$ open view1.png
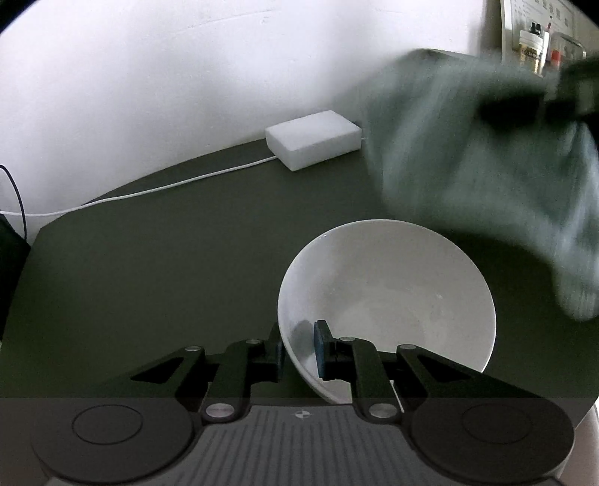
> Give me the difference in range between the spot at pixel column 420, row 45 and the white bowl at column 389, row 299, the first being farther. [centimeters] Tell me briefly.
My estimate is 14.0 centimetres.
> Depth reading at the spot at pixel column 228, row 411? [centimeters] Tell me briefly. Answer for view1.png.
Maybe 5.4 centimetres.
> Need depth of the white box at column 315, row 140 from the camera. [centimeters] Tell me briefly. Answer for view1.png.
Roughly 30.4 centimetres from the viewpoint.
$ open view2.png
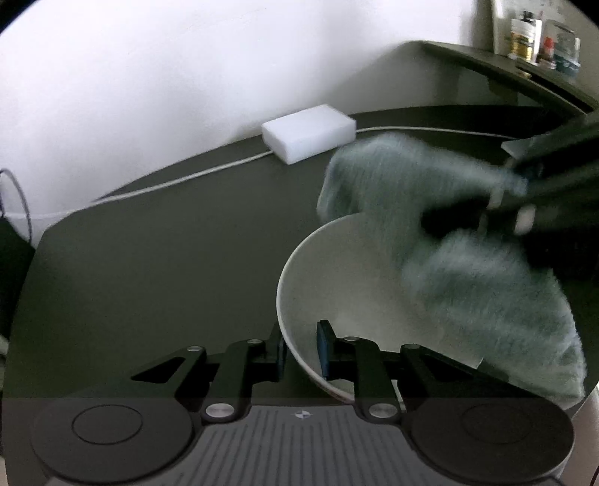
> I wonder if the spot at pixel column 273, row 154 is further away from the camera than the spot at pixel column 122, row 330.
yes
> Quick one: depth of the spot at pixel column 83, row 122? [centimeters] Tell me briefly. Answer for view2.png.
26.8 centimetres or so.
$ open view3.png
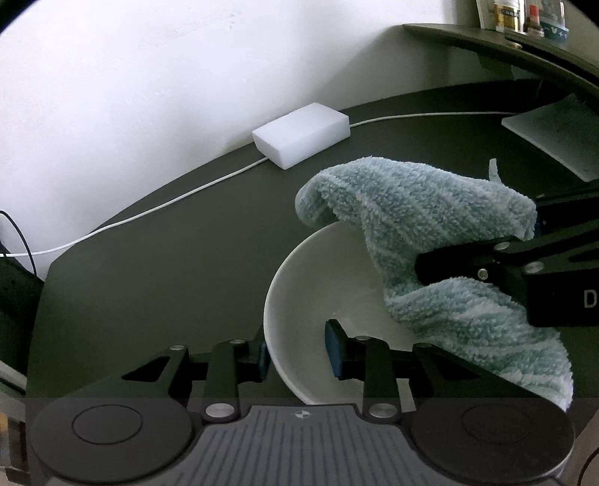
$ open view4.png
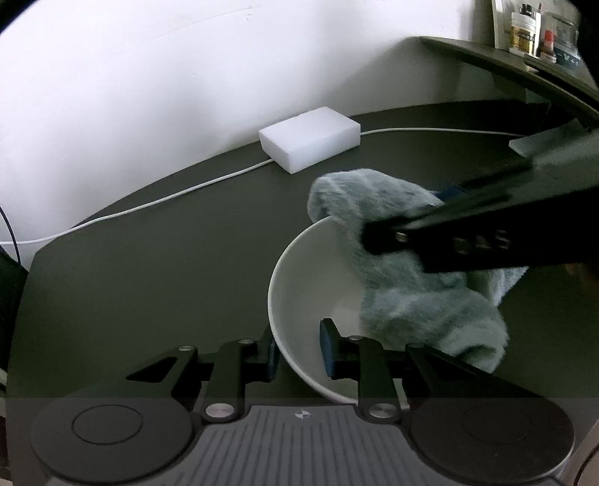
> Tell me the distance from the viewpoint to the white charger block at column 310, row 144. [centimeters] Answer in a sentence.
The camera is 28.6 centimetres from the white charger block at column 310, row 144.
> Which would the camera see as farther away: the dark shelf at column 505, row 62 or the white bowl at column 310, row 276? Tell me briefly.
It's the dark shelf.
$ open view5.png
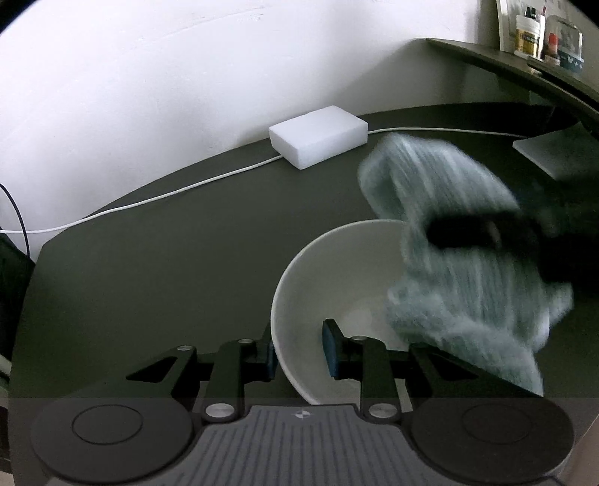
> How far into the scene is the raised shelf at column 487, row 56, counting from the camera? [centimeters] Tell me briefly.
Its depth is about 23.4 centimetres.
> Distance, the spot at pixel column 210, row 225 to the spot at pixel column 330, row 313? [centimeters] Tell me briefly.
About 16.6 centimetres.
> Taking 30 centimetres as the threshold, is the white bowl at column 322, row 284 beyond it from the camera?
no
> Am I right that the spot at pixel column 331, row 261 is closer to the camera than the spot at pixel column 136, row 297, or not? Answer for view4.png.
yes
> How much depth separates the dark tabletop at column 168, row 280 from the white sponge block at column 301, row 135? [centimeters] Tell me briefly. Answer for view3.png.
By about 5.5 centimetres.
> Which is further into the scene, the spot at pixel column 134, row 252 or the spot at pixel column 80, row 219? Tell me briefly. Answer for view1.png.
The spot at pixel column 80, row 219 is farther.
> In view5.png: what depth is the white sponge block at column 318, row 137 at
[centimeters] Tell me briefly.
Somewhere near 29.5 centimetres.
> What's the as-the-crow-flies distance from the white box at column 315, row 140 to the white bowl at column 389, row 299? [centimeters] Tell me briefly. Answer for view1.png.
Best guess: 20.7 centimetres.
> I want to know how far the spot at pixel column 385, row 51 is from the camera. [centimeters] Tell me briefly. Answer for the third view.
Depth: 33.3 centimetres.
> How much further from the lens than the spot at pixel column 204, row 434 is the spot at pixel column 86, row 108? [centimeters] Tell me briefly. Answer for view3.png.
23.3 centimetres farther.
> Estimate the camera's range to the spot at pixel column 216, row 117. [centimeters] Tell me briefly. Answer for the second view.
Somewhere near 34.5 centimetres.
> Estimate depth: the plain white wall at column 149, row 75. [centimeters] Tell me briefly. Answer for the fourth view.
Around 24.6 centimetres.
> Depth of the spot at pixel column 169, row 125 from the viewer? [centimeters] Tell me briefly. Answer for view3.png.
Roughly 34.6 centimetres from the viewpoint.
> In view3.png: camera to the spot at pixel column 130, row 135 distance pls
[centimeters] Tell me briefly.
Roughly 33.5 centimetres from the viewpoint.
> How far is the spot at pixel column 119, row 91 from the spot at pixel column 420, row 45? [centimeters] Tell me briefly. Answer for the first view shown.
They're about 42.9 centimetres apart.
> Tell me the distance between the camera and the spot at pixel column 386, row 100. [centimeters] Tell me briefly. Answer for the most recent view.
Looks like 37.8 centimetres.
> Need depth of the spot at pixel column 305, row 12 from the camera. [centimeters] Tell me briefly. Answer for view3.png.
Roughly 27.5 centimetres.
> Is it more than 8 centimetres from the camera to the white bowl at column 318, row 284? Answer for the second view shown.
yes
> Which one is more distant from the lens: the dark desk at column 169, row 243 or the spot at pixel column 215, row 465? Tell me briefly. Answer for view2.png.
The dark desk at column 169, row 243 lies farther out.
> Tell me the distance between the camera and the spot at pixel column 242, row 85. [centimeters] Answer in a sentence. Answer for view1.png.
The spot at pixel column 242, row 85 sits about 31.2 centimetres away.
